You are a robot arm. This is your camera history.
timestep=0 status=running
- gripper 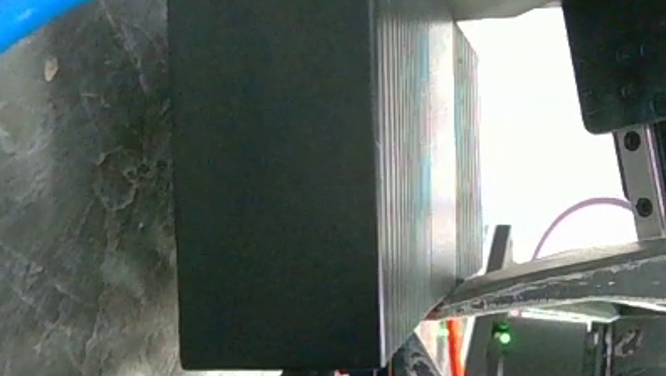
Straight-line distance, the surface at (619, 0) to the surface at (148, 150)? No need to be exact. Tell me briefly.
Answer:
Just about 140 millimetres.
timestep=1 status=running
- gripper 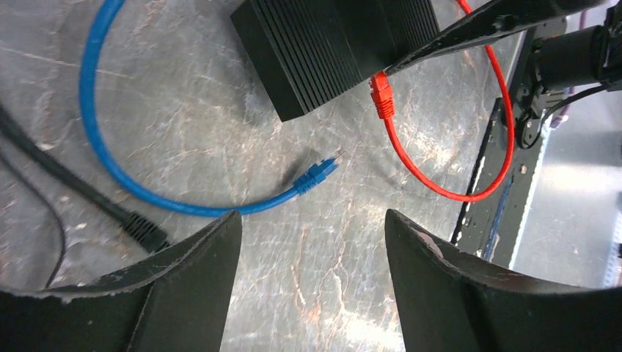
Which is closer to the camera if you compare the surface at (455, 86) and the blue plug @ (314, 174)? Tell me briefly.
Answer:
the blue plug @ (314, 174)
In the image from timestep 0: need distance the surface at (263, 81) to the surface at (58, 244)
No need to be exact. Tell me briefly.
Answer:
About 43 millimetres, straight-line.
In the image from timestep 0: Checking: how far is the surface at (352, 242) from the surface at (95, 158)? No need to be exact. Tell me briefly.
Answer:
Around 50 millimetres, point to point.
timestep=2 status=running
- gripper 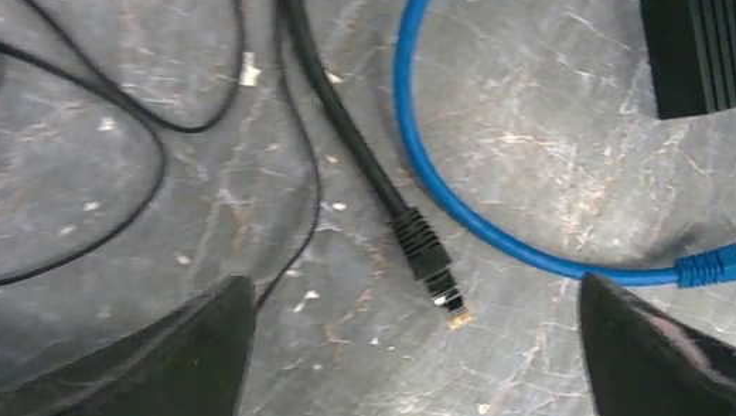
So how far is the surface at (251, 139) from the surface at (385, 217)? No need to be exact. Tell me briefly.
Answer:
I'd say 51 millimetres.
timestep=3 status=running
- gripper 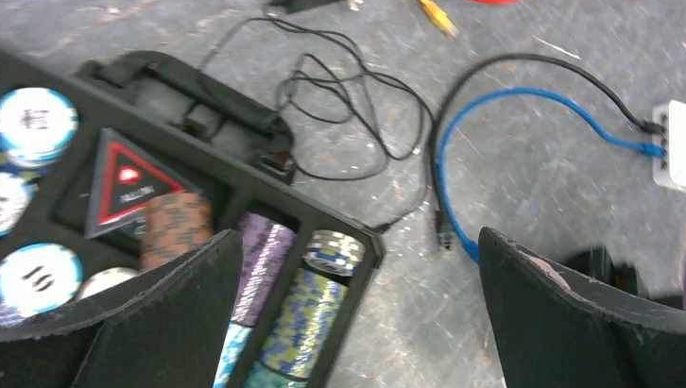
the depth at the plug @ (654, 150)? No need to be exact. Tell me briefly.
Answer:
Estimated at 470 millimetres.
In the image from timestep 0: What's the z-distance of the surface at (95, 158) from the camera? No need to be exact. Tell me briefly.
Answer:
I'd say 118 millimetres.
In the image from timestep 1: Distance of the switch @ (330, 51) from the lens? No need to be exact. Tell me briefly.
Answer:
Estimated at 183 millimetres.
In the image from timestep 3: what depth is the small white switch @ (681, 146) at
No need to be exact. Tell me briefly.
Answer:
The depth is 473 millimetres.
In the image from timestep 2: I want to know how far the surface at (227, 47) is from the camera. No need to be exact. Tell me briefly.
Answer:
Estimated at 200 millimetres.
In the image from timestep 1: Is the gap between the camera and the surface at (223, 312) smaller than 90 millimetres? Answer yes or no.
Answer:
no
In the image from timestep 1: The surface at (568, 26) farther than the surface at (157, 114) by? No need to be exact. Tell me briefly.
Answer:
It's 274 millimetres deeper.
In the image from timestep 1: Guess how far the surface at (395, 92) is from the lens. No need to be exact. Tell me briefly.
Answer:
Roughly 277 millimetres from the viewpoint.
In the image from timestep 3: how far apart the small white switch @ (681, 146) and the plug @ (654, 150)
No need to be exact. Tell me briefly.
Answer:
That's roughly 38 millimetres.
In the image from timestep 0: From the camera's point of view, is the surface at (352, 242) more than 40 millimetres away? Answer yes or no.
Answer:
yes
